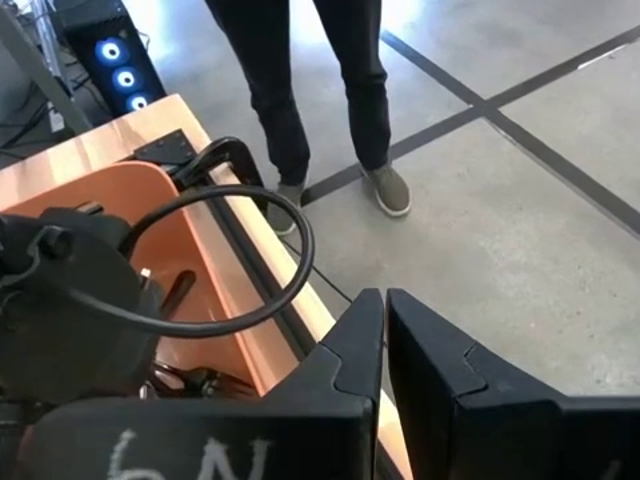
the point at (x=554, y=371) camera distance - 43.6 inches
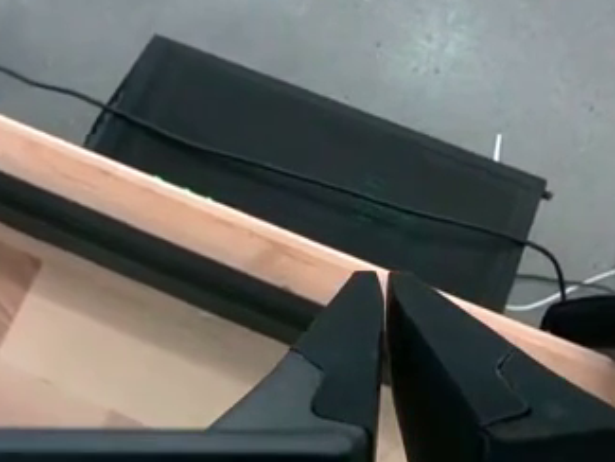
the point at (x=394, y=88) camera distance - 46.3 inches
